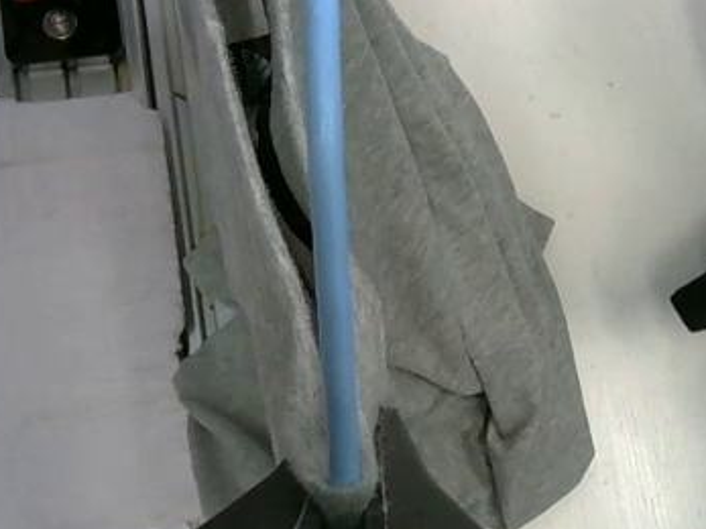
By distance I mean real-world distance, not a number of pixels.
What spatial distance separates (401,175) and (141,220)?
17.3cm

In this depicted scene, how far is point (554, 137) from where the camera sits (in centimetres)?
51.8

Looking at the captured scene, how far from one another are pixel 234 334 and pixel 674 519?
0.29 metres

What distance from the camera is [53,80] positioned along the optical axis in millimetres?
509

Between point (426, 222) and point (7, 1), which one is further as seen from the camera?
point (7, 1)

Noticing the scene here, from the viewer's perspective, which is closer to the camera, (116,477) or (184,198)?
(116,477)

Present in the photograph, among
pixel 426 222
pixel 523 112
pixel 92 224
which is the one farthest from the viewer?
pixel 523 112

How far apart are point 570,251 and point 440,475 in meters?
0.17

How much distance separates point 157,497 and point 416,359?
16.9 centimetres

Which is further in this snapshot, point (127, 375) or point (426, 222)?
point (127, 375)

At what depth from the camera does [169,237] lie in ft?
1.60

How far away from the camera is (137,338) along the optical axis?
472mm

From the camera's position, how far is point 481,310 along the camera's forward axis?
0.43 m

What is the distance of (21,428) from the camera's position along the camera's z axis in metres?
0.46

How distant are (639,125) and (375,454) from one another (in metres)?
0.47

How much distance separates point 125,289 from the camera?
1.570 ft

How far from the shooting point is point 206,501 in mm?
440

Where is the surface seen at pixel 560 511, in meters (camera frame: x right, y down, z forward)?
(0.125, 0.149, 0.464)

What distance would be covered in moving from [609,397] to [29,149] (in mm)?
384

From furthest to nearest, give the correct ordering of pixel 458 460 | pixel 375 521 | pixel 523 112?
pixel 523 112 > pixel 458 460 > pixel 375 521

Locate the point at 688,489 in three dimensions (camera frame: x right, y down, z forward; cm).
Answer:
(20.7, 13.8, 47.0)

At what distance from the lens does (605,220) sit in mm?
507

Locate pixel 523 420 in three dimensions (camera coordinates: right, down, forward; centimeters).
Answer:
(9.6, 8.7, 43.6)
